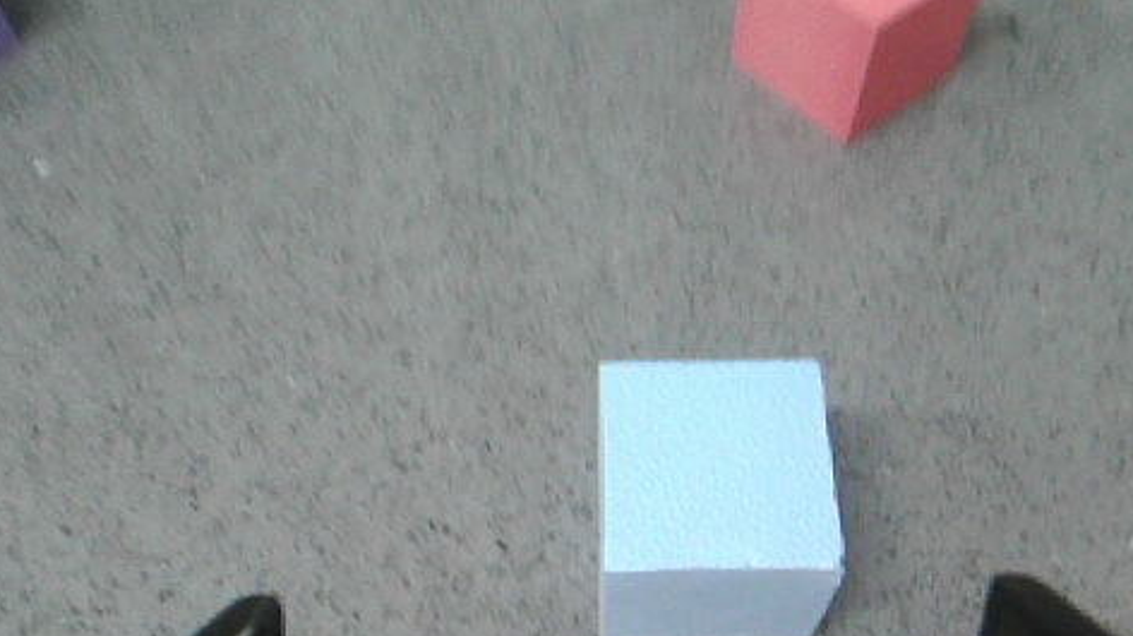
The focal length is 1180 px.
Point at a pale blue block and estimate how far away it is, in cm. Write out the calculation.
Location: (721, 522)
Edges: (603, 502), (836, 502)
Size in the image = 836 - 603 = 233 px
Actual size ≈ 5.8 cm
Depth = focal length * actual size / size in the image = 1180 * 5.8 / 233 = 29.4 cm
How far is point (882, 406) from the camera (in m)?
0.377
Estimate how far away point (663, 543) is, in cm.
28.5
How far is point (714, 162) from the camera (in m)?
0.430
